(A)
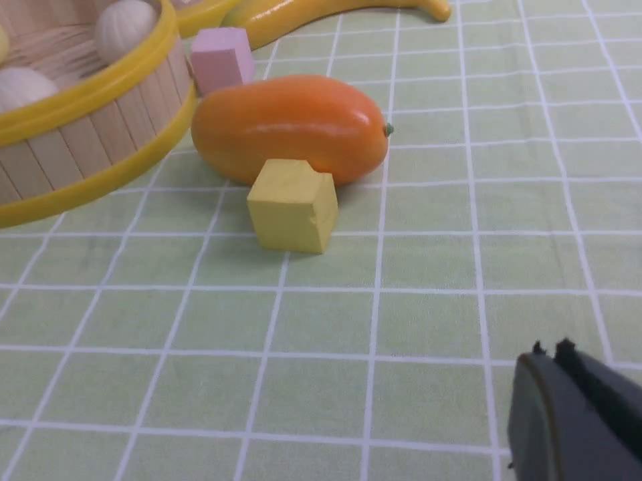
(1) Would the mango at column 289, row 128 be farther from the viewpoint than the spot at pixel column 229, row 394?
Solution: Yep
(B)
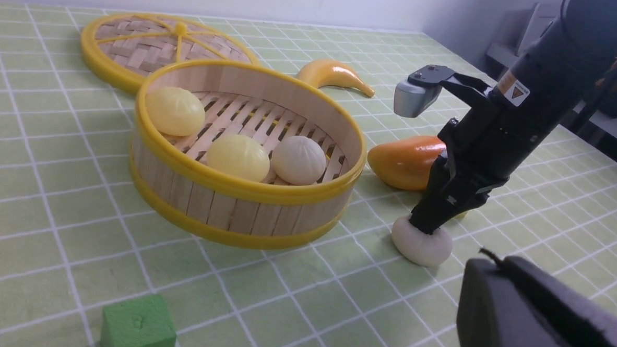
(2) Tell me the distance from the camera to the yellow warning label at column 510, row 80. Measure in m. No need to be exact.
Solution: 0.36 metres
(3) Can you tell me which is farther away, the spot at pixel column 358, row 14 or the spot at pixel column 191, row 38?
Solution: The spot at pixel column 358, row 14
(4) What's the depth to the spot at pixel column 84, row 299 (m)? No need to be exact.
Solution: 0.32 metres
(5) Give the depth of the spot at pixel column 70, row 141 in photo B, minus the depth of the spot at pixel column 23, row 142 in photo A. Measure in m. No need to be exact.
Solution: 0.11 metres
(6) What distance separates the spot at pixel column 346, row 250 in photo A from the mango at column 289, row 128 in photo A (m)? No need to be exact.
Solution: 0.07 metres
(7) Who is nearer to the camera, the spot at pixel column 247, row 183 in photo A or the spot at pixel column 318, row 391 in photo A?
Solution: The spot at pixel column 318, row 391 in photo A
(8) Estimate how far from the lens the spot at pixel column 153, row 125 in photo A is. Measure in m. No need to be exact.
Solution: 0.38 metres
